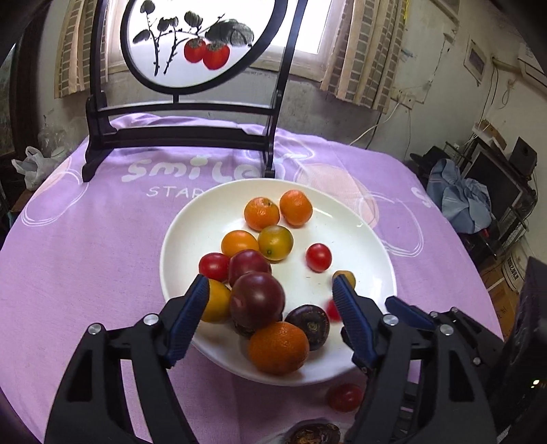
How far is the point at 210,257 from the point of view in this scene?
0.18 m

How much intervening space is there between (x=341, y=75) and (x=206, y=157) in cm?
63.1

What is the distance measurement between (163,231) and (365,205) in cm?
31.3

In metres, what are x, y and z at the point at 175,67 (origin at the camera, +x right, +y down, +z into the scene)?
(-0.149, -0.247, 0.237)

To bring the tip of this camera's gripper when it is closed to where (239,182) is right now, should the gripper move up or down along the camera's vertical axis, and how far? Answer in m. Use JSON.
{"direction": "up", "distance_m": 0.091}

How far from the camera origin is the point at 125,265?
0.19 metres

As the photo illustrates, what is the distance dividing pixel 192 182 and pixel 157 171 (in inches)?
2.81

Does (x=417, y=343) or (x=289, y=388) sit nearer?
(x=417, y=343)

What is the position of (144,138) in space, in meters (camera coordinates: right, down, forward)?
(-0.232, -0.159, 0.312)

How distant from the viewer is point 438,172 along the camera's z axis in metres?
0.81

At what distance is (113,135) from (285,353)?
1.434ft

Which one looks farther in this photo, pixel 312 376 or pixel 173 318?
pixel 312 376

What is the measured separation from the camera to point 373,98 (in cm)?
70.6

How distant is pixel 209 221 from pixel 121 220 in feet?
0.40

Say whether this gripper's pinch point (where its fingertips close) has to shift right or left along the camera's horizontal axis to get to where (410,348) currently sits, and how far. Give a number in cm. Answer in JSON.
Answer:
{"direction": "right", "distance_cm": 5.2}

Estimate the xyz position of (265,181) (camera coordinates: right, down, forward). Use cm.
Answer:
(-0.6, -6.0, 28.8)

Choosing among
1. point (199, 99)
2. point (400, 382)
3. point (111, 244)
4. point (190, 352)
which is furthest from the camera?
point (199, 99)

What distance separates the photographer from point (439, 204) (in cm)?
76.9

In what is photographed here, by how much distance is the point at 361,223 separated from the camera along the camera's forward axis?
0.27m

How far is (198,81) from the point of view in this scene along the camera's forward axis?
250mm

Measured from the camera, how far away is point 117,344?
0.199 ft

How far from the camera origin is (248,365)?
130 mm

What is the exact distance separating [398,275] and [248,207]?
0.23 m

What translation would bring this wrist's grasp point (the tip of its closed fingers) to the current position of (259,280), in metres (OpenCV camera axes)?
(-0.007, 0.003, 0.008)

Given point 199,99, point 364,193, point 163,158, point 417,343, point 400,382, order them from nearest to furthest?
point 400,382 → point 417,343 → point 163,158 → point 364,193 → point 199,99

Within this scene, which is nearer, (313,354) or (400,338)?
(400,338)

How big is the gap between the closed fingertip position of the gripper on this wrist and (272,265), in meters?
0.10
